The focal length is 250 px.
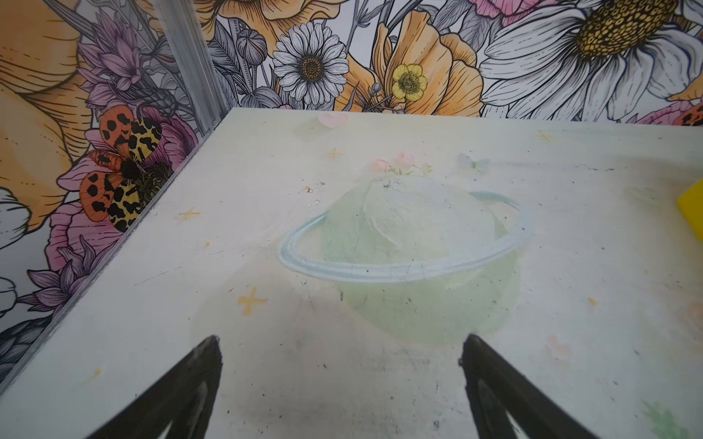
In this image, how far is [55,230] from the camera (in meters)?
0.247

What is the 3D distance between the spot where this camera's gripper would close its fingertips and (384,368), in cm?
10.8

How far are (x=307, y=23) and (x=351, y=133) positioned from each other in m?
0.169

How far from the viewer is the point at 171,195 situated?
301mm

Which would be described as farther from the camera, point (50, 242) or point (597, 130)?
point (597, 130)

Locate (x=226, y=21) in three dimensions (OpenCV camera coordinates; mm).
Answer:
(-184, -282, 388)

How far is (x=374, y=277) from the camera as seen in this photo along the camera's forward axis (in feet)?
0.750

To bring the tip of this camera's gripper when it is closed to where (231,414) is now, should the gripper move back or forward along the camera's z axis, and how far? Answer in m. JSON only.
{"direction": "forward", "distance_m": 0.070}

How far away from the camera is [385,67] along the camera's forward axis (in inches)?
16.10

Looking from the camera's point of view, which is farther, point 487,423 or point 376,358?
point 376,358

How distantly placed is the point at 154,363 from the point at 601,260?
15.76 inches

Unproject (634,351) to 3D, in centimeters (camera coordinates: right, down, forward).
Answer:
(22.2, 9.9, 18.8)

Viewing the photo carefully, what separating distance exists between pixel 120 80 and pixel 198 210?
0.186 meters

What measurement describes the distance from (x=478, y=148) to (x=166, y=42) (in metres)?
0.488

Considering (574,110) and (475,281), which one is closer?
(475,281)

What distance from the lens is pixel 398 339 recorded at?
0.636 ft

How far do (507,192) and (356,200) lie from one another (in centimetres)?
18.6

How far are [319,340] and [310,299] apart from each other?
34mm

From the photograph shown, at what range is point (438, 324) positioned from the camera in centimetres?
20.1

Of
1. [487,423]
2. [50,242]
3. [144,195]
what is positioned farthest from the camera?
[144,195]

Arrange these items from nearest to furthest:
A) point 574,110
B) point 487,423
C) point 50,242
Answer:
point 487,423
point 50,242
point 574,110

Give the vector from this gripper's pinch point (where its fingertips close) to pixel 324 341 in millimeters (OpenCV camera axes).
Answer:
(-14, 44, 100)

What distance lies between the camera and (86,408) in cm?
16.6

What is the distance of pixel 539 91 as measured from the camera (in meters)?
0.408

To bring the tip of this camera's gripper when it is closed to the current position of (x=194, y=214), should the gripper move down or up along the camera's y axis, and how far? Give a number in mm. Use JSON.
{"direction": "up", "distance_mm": 49}

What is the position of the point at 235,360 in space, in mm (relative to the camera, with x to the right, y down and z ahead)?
(-81, 104, 185)

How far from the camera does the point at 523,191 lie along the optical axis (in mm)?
304
